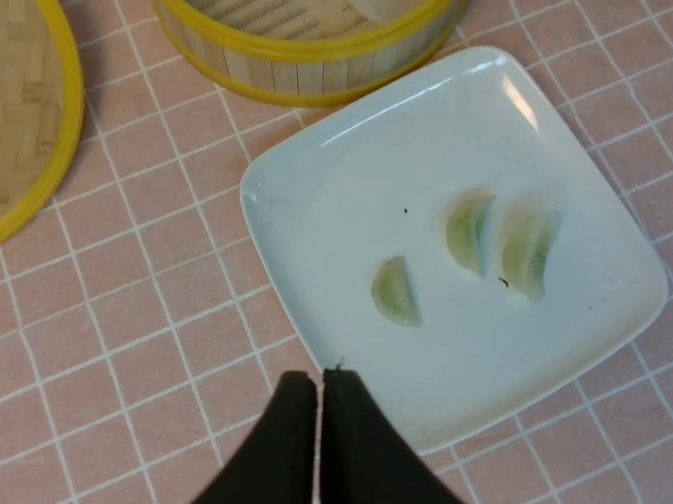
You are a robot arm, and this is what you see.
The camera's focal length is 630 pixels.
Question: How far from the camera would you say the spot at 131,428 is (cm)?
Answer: 41.4

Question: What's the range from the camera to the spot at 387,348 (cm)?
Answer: 42.9

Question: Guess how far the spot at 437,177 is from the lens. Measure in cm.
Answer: 46.3

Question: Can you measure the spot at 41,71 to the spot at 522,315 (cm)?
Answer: 38.3

